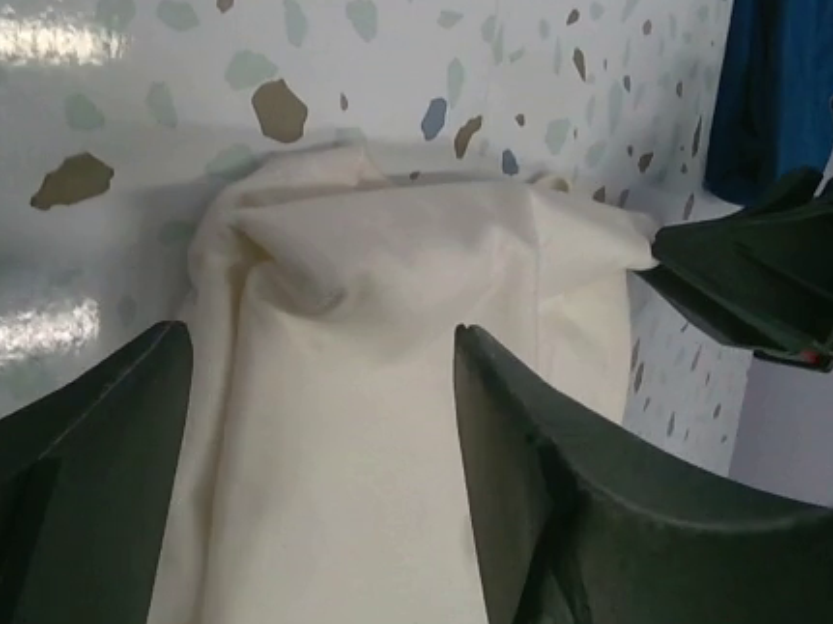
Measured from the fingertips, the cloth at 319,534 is 9.5 centimetres away.
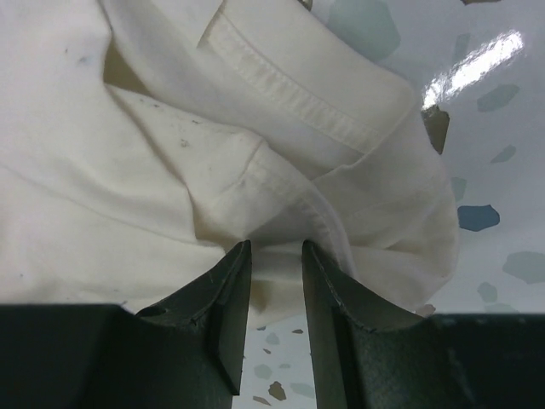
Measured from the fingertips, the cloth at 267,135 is 5.1 centimetres away.
